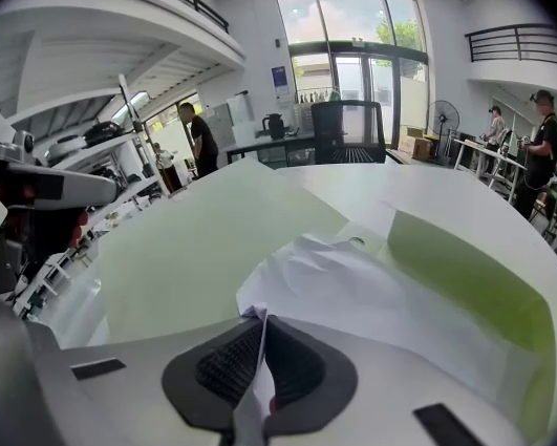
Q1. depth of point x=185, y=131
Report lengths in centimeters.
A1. 433.6 centimeters

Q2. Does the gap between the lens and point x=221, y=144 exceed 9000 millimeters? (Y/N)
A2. N

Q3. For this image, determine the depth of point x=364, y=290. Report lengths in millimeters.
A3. 141 millimeters

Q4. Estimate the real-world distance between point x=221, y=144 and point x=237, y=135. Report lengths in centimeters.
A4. 50.6 centimeters

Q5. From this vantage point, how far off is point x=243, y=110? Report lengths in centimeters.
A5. 358.2 centimeters

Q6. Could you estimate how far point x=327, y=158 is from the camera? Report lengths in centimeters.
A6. 112.4 centimeters

